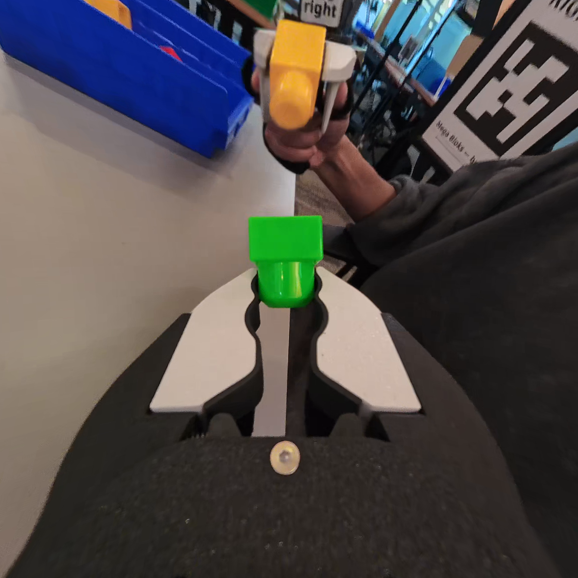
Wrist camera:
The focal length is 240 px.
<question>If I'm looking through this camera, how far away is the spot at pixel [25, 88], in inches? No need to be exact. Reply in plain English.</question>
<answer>In camera coordinates, the spot at pixel [25, 88] has a depth of 11 inches.</answer>
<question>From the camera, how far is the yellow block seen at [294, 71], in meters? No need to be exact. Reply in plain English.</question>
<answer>In camera coordinates, the yellow block seen at [294, 71] has a depth of 0.15 meters.</answer>
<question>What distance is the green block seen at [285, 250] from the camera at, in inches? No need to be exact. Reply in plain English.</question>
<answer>The green block seen at [285, 250] has a depth from the camera of 4 inches.</answer>
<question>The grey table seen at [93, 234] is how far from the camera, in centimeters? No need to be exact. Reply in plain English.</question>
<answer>The z-distance from the camera to the grey table seen at [93, 234] is 23 centimeters.</answer>
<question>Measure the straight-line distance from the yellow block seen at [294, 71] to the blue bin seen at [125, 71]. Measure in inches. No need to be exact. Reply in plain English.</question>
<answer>Measured point to point, the yellow block seen at [294, 71] and the blue bin seen at [125, 71] are 11 inches apart.</answer>
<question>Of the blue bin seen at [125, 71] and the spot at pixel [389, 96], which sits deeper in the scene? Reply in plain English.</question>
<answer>In this photo, of the blue bin seen at [125, 71] and the spot at pixel [389, 96], the more distant one is the spot at pixel [389, 96].</answer>
